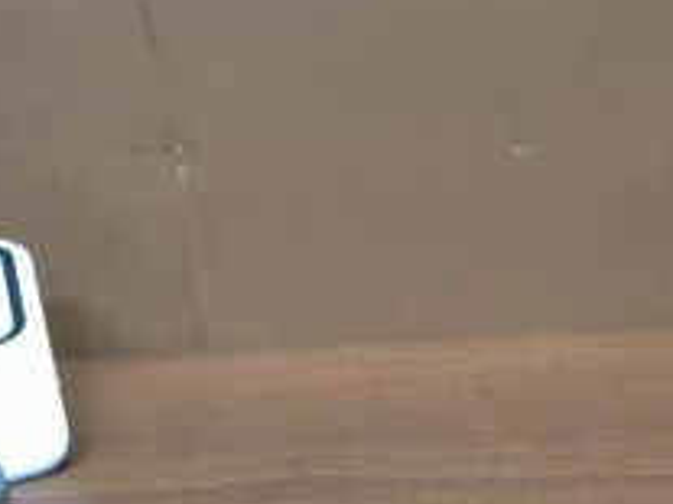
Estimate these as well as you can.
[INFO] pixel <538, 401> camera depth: 54.7 cm.
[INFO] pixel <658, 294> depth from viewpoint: 61.6 cm.
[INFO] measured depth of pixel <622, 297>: 62.0 cm.
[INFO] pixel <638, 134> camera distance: 58.6 cm.
